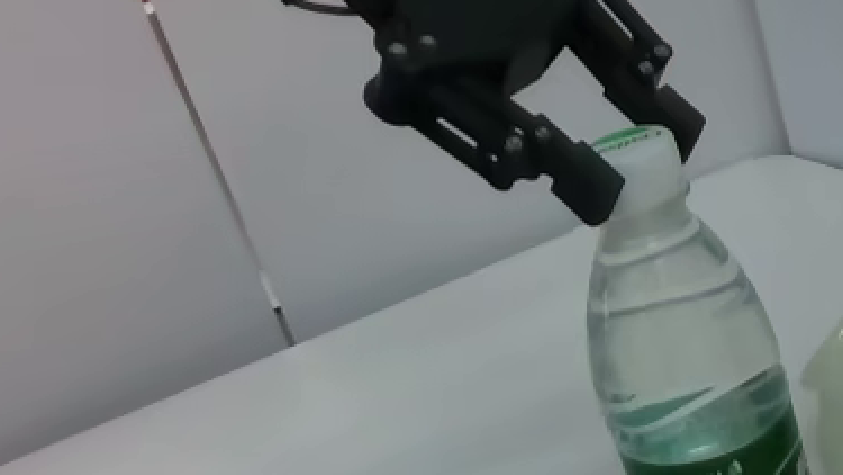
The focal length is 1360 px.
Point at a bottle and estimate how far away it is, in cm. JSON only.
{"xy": [691, 386], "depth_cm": 44.2}
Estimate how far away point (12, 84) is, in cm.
78.4
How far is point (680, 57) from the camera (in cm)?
90.7
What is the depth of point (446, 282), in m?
0.910
